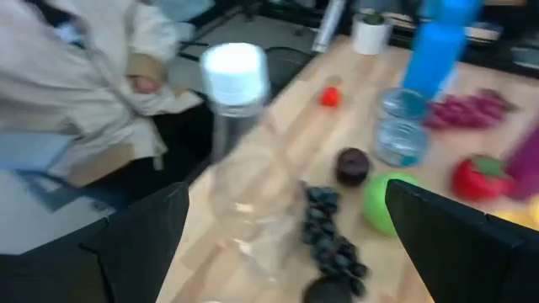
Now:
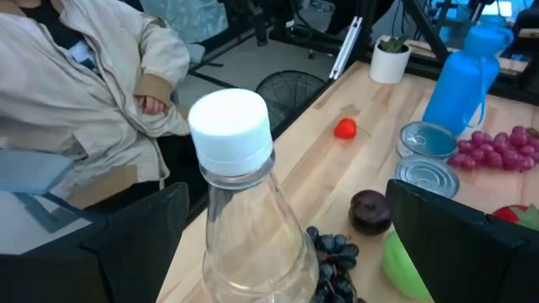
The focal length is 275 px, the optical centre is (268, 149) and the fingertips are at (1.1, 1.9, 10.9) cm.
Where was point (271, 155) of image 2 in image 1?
[267, 95]
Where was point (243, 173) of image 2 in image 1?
[246, 102]
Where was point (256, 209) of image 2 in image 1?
[255, 137]
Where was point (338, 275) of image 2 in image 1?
[323, 218]
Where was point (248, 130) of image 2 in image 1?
[250, 71]
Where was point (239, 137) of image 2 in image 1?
[243, 74]
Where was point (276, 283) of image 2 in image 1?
[271, 204]
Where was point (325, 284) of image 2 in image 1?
[311, 224]
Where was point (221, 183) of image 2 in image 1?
[230, 114]
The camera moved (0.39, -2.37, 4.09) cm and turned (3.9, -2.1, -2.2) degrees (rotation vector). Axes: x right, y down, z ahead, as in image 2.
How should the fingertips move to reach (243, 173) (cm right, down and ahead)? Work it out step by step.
Match in image 1: (246, 102)
Lens distortion: small
Corrected for the turn = (246, 102) rotated by (-3.9, 2.1, 2.2) degrees = (258, 121)
Parallax in y = 121 − 173 = -52 px
Pixels from centre = 121 − 149 = -28 px
Depth = (focal length × move down − pixels from centre × move ahead) / parallax = (275 × (-2.37) − (-28) × 4.09) / (-52) = (-651.75 − (-114.52)) / (-52) = -537.23 / (-52) = 10.3 cm
Right of the camera = (x − centre x) × depth / focal length = (243 − 268) × 10.3 / 275 = -0.9 cm
Down from the camera = (y − centre y) × depth / focal length = (173 − 149) × 10.3 / 275 = 0.9 cm
Offset = (right, down, depth) − fingertips = (-0.9, 0.9, 10.3) − (1.1, 1.9, 10.9) = (-2.0, -1.0, -0.6) cm
Between the fingers? maybe
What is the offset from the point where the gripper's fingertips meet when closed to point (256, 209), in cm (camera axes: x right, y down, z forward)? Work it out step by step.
Match in image 1: (255, 137)
Lens distortion: small
Corrected for the turn = (255, 137) rotated by (-3.9, 2.1, 2.2) degrees = (265, 155)
Parallax in y = 155 − 209 = -54 px
Pixels from centre = 155 − 149 = 6 px
Depth = (focal length × move down − pixels from centre × move ahead) / parallax = (275 × (-2.37) − 6 × 4.09) / (-54) = (-651.75 − 24.54) / (-54) = -676.29 / (-54) = 12.5 cm
Right of the camera = (x − centre x) × depth / focal length = (256 − 268) × 12.5 / 275 = -0.5 cm
Down from the camera = (y − centre y) × depth / focal length = (209 − 149) × 12.5 / 275 = 2.7 cm
Offset = (right, down, depth) − fingertips = (-0.5, 2.7, 12.5) − (1.1, 1.9, 10.9) = (-1.6, 0.8, 1.6) cm
Between the fingers? maybe
